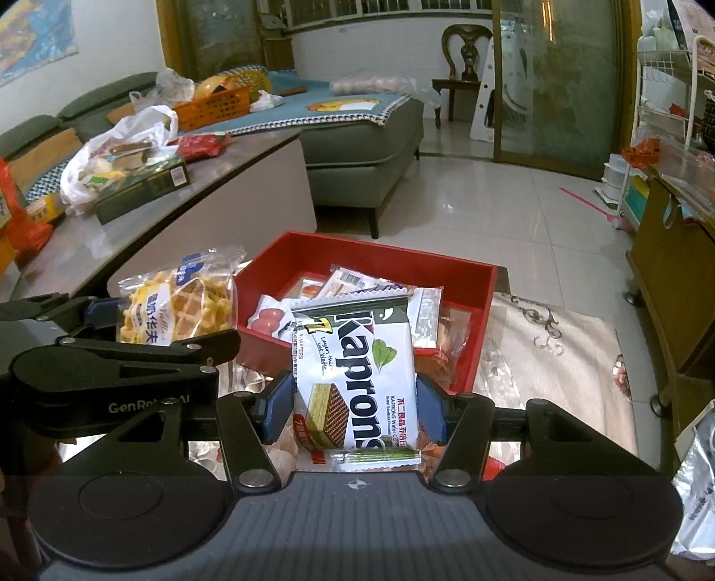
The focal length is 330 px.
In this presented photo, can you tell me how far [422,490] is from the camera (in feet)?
0.175

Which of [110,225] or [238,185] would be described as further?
[238,185]

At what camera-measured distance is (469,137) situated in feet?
6.610

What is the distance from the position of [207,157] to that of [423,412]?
2.437 ft

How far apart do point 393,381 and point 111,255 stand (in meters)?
0.422

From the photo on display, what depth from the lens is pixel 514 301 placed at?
0.416 metres

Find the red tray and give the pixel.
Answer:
(485, 304)

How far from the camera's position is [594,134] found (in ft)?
4.188

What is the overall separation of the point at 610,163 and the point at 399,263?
1467 mm

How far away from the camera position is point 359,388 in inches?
5.32

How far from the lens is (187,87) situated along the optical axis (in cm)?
97.6

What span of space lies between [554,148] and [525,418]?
192.0cm

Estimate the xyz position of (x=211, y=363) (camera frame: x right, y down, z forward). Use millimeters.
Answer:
(-71, 29, 150)

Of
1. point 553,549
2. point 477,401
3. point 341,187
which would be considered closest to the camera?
point 553,549

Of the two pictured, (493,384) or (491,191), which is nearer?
(493,384)

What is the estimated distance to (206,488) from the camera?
5.0 centimetres

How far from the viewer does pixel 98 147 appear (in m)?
0.561

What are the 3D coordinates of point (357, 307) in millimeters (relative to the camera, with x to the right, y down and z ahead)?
(0, 2, 147)

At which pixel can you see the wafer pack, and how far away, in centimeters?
[358,380], 13.6 centimeters
